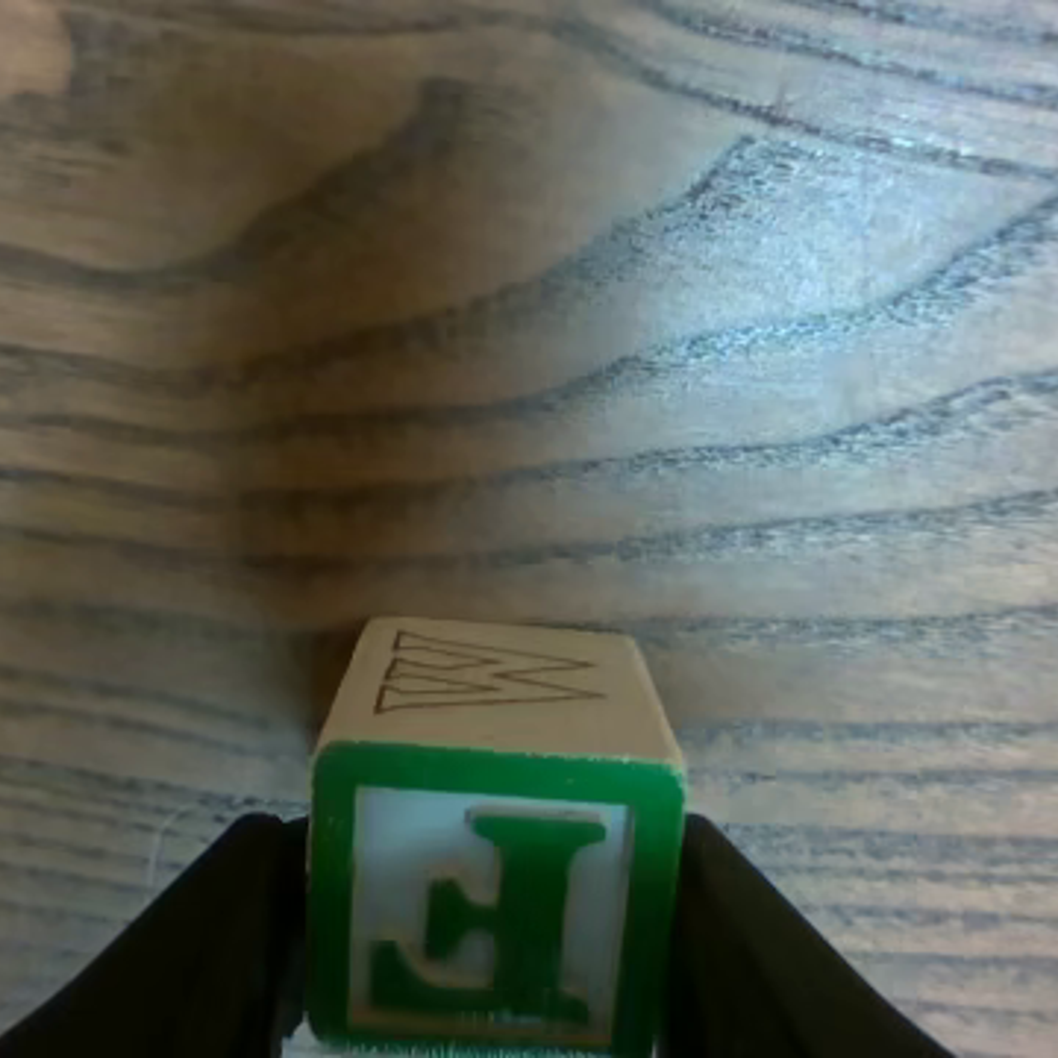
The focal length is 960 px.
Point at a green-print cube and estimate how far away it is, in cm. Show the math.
Position in the image: (501, 780)
Edge pixels: (311, 827), (681, 845)
Apparent span = √((681 − 311)² + (845 − 827)²) = 370 px
Physical span ≈ 3.0 cm
Depth = focal length × physical span / apparent span = 960 × 3.0 / 370 = 7.8 cm
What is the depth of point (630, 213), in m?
0.096
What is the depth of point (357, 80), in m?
0.094
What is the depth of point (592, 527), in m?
0.103
